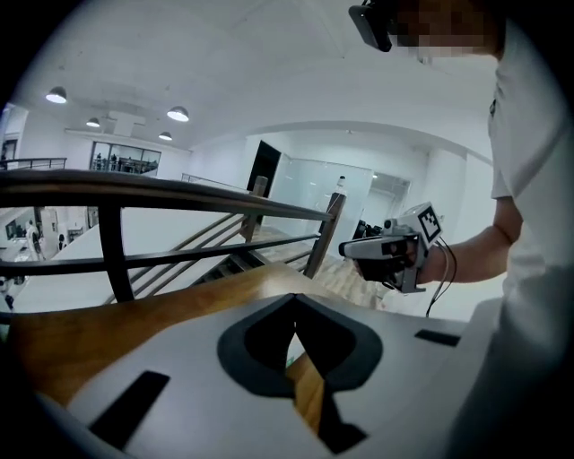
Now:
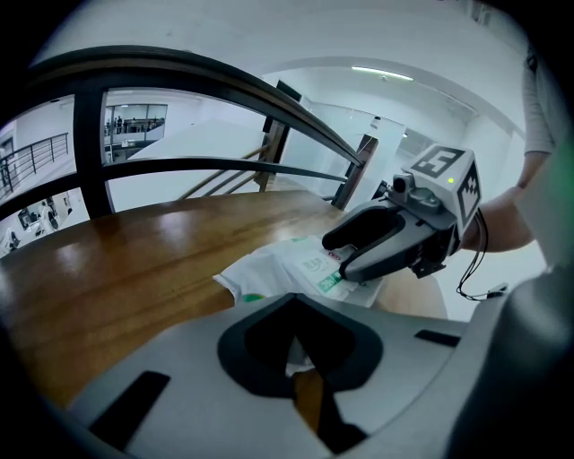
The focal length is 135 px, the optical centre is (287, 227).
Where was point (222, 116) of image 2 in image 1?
[211, 171]
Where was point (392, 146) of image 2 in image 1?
[364, 189]
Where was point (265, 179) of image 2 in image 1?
[250, 232]
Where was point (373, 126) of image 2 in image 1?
[339, 185]
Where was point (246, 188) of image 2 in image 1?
[234, 241]
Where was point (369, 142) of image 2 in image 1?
[338, 198]
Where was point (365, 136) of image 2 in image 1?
[334, 194]
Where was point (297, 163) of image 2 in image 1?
hidden
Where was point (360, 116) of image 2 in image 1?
[334, 167]
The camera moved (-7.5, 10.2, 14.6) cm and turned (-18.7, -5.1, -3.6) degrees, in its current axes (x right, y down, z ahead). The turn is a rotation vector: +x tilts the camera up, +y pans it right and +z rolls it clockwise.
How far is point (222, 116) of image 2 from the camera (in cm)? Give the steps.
In image 1: (211, 171)
Lens distortion: too large to triangulate
Depth ≈ 292.0 cm
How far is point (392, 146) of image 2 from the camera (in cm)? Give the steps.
In image 1: (364, 189)
Lens distortion: too large to triangulate
Depth ≈ 216.6 cm
